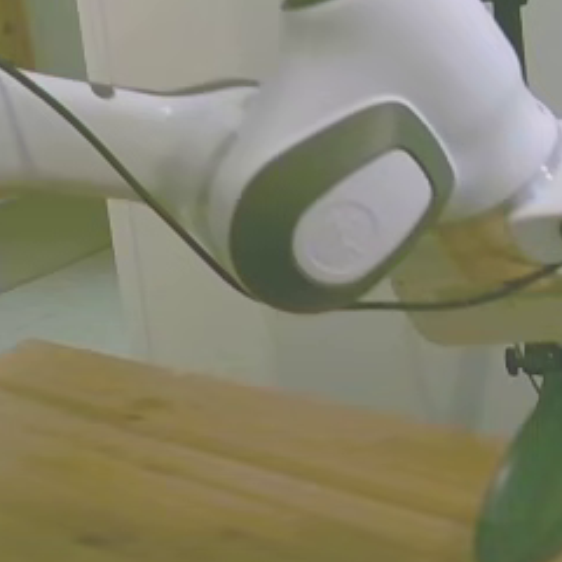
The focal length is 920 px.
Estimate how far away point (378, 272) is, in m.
0.424
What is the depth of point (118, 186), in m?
0.515
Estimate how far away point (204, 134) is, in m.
0.480
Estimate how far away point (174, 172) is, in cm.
50.3
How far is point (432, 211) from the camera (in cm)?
42.2
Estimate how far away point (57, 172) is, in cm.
49.7
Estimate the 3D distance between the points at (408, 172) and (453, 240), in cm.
7.4
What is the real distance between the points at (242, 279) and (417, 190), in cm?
8.9
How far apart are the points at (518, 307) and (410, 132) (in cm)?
16.7
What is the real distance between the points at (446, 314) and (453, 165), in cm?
15.6
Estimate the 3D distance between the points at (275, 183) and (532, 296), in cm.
19.2
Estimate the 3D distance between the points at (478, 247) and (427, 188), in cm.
6.6
